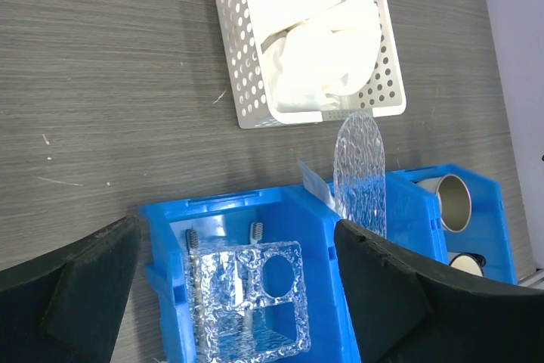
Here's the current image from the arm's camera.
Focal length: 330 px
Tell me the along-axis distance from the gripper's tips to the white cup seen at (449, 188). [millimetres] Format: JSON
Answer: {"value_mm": 198}
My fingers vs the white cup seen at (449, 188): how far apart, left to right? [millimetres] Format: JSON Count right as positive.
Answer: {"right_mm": 288}
